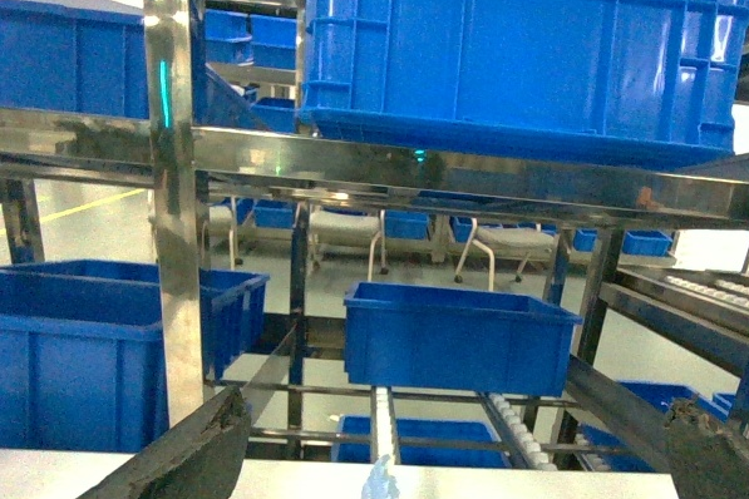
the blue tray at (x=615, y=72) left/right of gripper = Right
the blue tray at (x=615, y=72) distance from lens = 45.1 cm
